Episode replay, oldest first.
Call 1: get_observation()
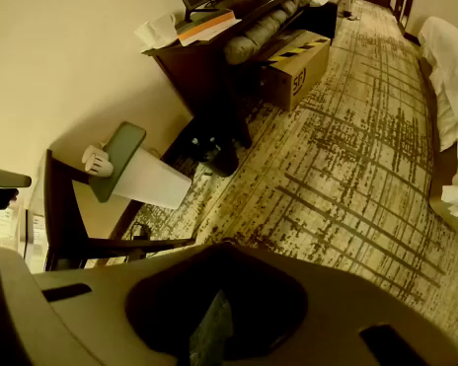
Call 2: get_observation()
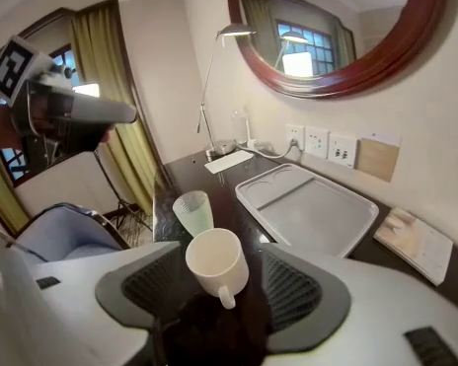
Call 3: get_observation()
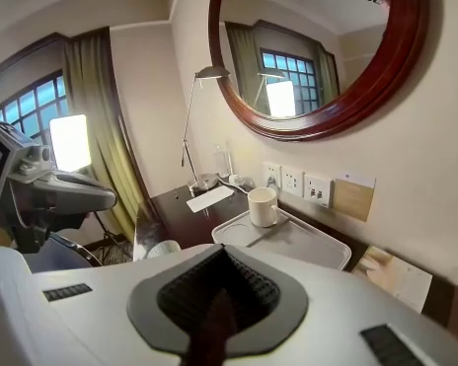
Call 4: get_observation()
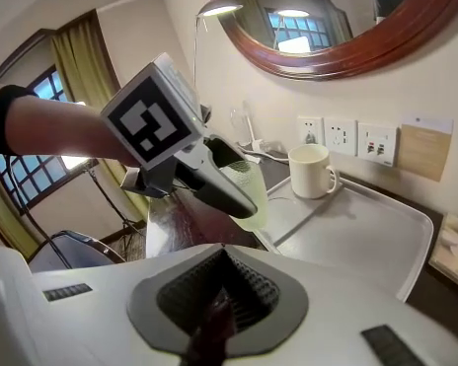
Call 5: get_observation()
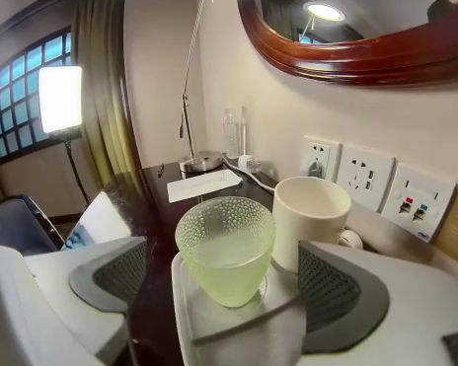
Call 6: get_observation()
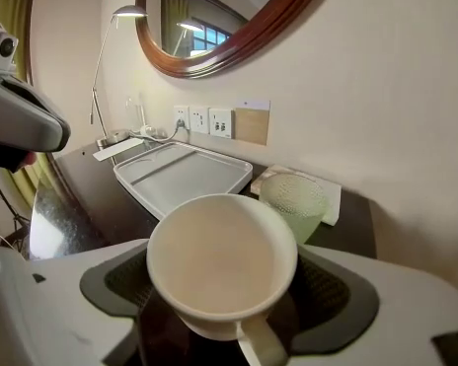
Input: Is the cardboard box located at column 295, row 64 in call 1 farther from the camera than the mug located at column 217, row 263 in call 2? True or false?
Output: True
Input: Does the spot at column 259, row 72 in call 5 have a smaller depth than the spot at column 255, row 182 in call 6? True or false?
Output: False
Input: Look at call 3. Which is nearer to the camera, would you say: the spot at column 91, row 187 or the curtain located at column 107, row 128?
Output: spot at column 91, row 187
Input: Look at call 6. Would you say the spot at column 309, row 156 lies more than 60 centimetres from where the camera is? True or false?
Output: False
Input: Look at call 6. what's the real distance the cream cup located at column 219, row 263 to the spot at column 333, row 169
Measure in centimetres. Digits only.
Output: 33.7
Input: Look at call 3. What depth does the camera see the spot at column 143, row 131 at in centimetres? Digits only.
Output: 115.5
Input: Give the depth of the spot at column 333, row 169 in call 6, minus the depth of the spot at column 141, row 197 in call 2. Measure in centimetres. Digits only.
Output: -114.9
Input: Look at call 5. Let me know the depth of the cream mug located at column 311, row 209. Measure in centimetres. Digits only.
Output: 17.4
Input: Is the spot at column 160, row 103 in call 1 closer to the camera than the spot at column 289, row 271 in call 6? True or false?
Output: False
